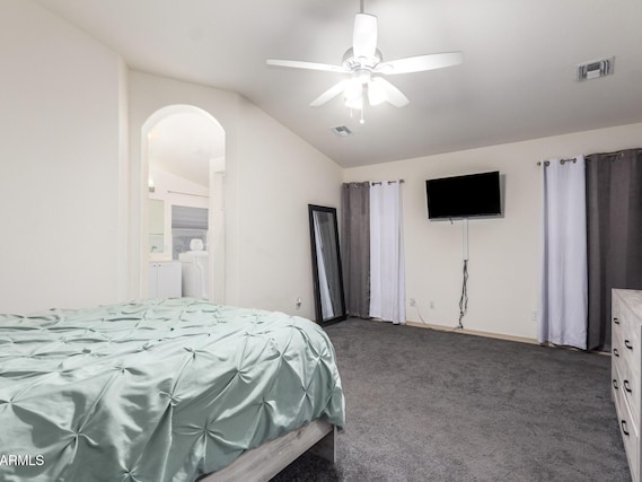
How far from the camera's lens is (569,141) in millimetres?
3571

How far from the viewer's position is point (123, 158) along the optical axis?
293cm

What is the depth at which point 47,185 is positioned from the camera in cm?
241

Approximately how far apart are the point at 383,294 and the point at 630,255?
9.05 feet

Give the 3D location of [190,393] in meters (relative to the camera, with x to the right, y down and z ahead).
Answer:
(-0.42, 0.49, 1.06)

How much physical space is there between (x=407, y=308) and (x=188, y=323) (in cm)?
363

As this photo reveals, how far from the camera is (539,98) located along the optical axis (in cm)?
301

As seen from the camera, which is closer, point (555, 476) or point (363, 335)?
point (555, 476)

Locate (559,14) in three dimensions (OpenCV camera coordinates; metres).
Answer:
(1.55, -1.48, 2.11)

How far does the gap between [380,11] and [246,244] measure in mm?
2484

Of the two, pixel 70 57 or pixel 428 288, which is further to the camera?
pixel 428 288

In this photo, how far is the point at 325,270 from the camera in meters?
4.75

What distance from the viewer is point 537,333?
3666 mm

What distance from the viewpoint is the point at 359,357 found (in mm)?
3288

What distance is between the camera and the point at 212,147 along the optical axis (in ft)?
17.6

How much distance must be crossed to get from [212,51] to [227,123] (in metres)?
0.84

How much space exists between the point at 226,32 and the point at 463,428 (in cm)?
325

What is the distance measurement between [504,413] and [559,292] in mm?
2004

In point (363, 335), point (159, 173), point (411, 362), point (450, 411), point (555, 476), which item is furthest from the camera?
point (159, 173)

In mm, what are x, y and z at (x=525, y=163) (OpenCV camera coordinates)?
(2424, -922, 3837)

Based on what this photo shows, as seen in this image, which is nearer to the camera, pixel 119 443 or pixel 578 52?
pixel 119 443

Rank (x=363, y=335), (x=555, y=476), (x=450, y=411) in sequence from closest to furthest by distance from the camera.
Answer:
(x=555, y=476) < (x=450, y=411) < (x=363, y=335)

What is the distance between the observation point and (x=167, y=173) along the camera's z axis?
6524 mm
